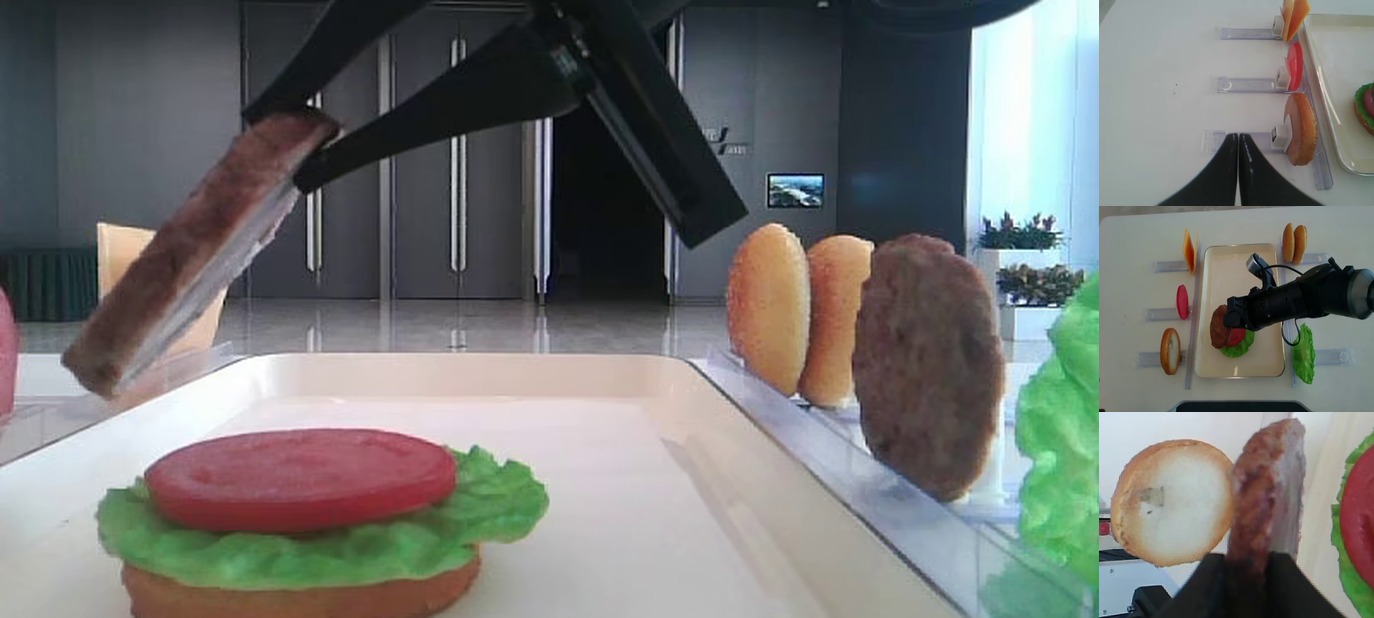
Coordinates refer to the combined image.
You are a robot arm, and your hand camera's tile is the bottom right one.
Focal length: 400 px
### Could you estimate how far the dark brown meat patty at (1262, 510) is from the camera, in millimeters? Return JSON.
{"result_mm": 107}

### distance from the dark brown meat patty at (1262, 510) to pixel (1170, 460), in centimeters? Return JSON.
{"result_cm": 17.6}

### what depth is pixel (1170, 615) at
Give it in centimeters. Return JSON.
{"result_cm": 8.5}

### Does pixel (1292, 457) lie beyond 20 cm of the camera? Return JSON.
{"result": false}

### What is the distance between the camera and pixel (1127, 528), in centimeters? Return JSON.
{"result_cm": 26.9}

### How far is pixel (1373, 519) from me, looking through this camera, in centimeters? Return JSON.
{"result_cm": 18.9}

